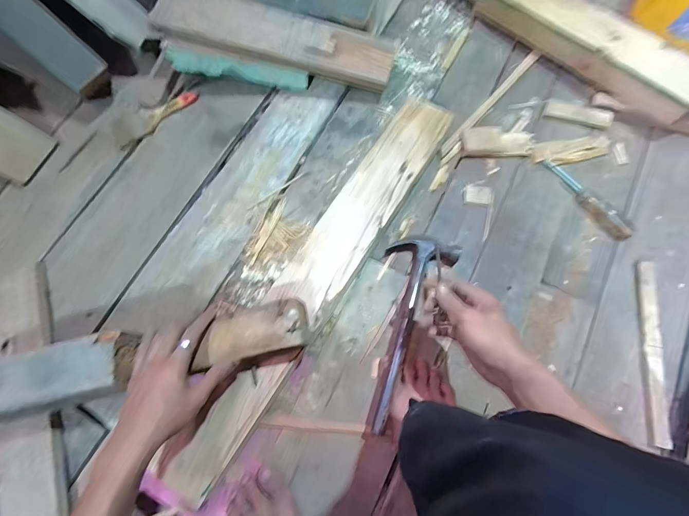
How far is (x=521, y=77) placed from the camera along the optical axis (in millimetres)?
677

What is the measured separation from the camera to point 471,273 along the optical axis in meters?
0.569

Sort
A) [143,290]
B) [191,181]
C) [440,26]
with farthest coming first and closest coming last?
[440,26] → [191,181] → [143,290]

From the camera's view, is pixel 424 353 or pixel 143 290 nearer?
pixel 424 353

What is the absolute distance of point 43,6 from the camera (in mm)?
562

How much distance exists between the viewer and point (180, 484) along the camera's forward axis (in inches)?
17.28

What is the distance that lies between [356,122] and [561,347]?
1.848 feet

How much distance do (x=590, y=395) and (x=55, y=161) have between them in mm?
1104

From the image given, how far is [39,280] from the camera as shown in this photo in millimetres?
584

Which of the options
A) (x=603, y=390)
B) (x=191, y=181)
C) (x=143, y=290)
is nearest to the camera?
(x=603, y=390)

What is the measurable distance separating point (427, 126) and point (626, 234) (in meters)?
0.405

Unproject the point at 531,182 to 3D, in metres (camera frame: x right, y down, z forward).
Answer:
(0.360, -0.145, 0.613)

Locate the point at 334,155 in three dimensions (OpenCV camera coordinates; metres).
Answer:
(-0.019, -0.207, 0.645)

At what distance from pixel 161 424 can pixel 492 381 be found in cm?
37.5

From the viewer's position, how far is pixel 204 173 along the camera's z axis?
666mm

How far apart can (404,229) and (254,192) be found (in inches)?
11.84

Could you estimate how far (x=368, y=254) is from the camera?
1.935 feet

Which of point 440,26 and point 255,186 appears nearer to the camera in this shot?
point 255,186

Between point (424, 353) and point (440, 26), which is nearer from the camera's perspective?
point (424, 353)

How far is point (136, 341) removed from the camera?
433 mm

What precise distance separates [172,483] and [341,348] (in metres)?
0.298

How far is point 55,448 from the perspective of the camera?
51.0 centimetres

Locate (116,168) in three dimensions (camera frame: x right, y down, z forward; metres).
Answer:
(-0.475, -0.187, 0.664)
